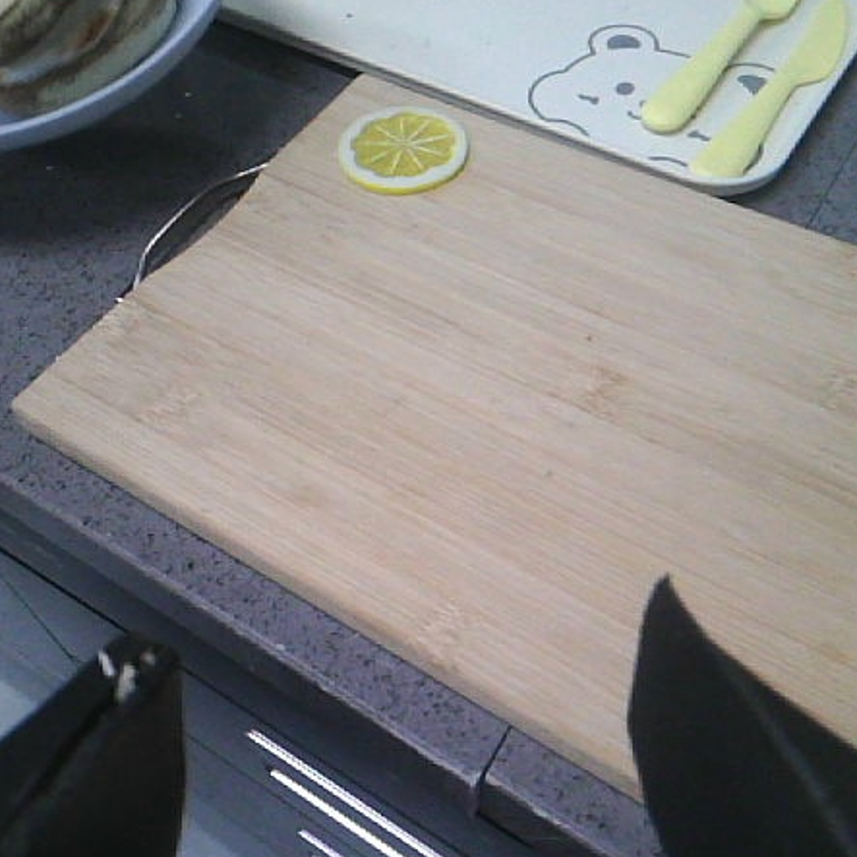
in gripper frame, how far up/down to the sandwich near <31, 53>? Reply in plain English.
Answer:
In the end effector's frame, the vertical correction needed to align with the sandwich near <31, 53> is 80 mm up.
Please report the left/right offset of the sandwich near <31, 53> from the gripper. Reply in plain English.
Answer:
For the fingers to line up with the sandwich near <31, 53>, the hand should shift 152 mm to the left.
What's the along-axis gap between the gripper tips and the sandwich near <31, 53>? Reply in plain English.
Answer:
Along the gripper's pointing direction, the sandwich near <31, 53> lies ahead of the fingertips by 334 mm.
